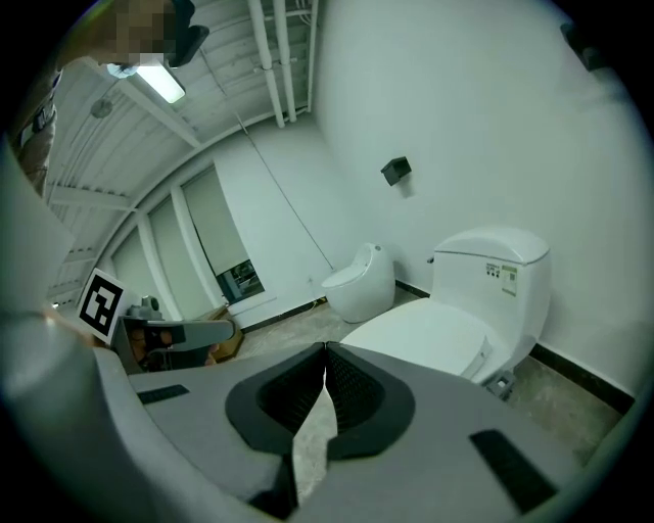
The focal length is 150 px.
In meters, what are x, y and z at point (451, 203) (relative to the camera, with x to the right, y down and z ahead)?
(0.645, -0.296, 0.641)

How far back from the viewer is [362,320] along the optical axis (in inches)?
51.27

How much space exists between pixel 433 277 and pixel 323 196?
5.676 feet

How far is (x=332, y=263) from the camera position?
2.013m

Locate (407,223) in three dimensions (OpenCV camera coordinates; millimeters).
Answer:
(624, -292, 1091)

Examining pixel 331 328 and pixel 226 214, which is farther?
pixel 226 214

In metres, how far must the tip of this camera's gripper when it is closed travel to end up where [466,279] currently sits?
0.536

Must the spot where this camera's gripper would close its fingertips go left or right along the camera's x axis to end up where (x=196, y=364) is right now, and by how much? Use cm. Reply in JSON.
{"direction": "left", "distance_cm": 16.6}

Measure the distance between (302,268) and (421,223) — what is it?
1467 millimetres

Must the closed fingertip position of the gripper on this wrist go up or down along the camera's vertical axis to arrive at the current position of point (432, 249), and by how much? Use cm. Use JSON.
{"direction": "up", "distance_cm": 12.9}

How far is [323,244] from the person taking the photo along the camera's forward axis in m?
1.986

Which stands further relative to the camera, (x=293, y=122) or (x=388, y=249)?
(x=293, y=122)

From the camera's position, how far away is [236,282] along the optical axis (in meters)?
2.086

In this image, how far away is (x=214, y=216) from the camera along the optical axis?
78.01 inches

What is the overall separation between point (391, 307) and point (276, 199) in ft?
6.116

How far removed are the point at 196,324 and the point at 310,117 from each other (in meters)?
2.829

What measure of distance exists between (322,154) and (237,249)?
1.812 metres

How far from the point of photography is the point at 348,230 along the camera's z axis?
1988 millimetres

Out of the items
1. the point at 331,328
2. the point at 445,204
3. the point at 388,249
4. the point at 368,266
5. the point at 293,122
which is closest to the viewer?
the point at 445,204

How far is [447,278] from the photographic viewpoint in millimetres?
478

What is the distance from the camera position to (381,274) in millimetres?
1204

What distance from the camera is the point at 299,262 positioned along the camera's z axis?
6.513ft

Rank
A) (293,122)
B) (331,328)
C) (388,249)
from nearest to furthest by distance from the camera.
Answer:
(331,328) < (388,249) < (293,122)

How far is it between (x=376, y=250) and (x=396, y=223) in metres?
0.306

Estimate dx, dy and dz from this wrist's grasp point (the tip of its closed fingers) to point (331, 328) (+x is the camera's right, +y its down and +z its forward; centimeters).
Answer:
(5.8, 59.2, 129.4)

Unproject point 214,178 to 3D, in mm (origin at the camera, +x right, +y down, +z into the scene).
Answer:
(-1756, -1297, 1926)
